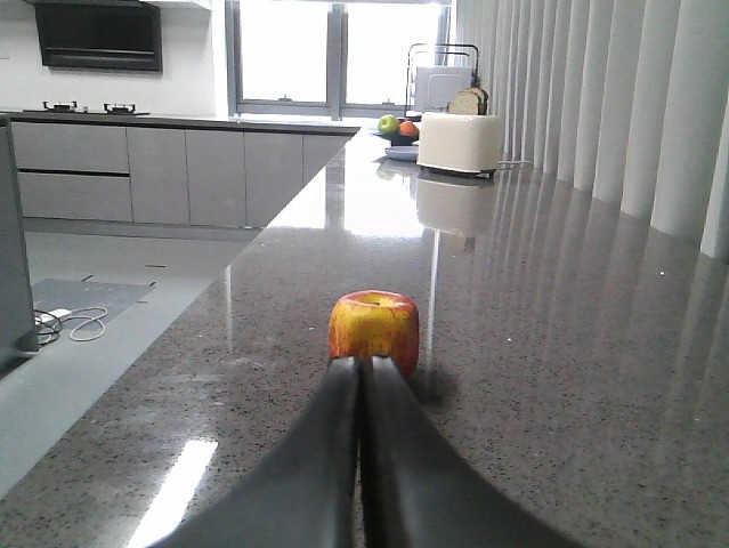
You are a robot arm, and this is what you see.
How far is the counter near (x=568, y=387) from pixel (x=480, y=268)? 0.303 m
What is the Euclidean distance between the apple near (x=374, y=330) and pixel (x=26, y=376)? 2.247 m
closer one? the apple near (x=374, y=330) / pixel (x=107, y=293) The apple near (x=374, y=330)
Order pixel (x=480, y=268) and pixel (x=168, y=380) by distance to the camera: which is closest? Pixel (x=168, y=380)
Need to know the nearer one: pixel (x=270, y=354) or pixel (x=258, y=411). Pixel (x=258, y=411)
